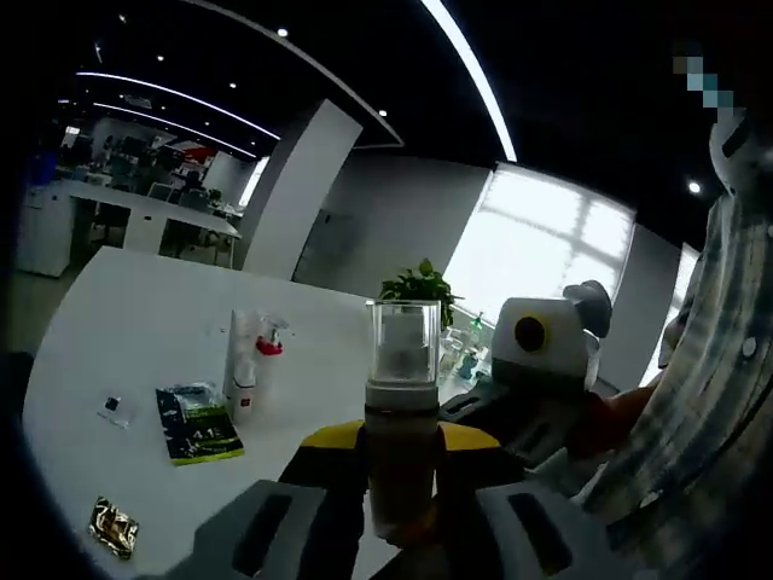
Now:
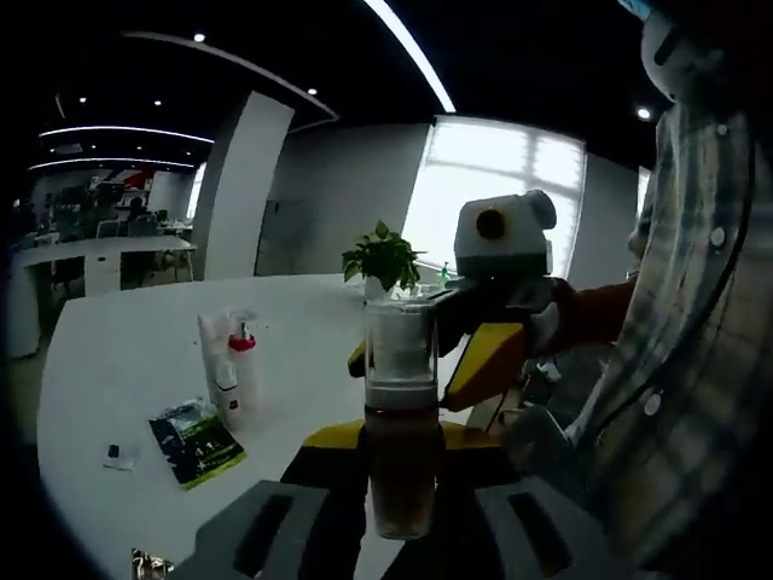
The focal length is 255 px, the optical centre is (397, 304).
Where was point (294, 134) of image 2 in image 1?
[358, 151]
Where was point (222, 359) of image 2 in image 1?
[246, 357]
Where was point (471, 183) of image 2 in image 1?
[520, 237]
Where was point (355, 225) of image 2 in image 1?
[400, 256]
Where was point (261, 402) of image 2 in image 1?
[271, 407]
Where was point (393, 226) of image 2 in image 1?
[437, 266]
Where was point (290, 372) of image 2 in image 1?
[307, 385]
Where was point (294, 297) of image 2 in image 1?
[326, 312]
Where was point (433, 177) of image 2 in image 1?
[484, 224]
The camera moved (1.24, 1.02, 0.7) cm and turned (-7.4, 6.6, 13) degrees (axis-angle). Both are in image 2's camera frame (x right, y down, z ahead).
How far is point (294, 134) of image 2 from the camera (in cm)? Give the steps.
Same point in image 1: (358, 151)
Lens distortion: too large to triangulate
Depth ≈ 307.7 cm
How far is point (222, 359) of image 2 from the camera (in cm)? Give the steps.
Same point in image 1: (246, 357)
Lens distortion: too large to triangulate
Depth ≈ 28.3 cm
